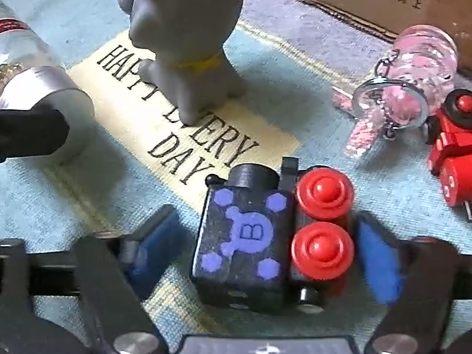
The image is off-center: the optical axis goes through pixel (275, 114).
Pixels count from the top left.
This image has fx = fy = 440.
(1) I need the 3D location of the pink keychain in the camera's coordinate frame (x right, y down, z forward). What is it in inches?
Solution: 2.2, -0.6, 6.8
(2) Give the black toy train's coordinates in the camera frame, in inches, with axes x right, y down, z forward.
Solution: 0.1, 1.5, 5.2
(3) Measured from the camera, what are the coordinates of the grey cat figurine along x right, y down, z forward? Please use inches.
Solution: -1.2, -1.3, 6.4
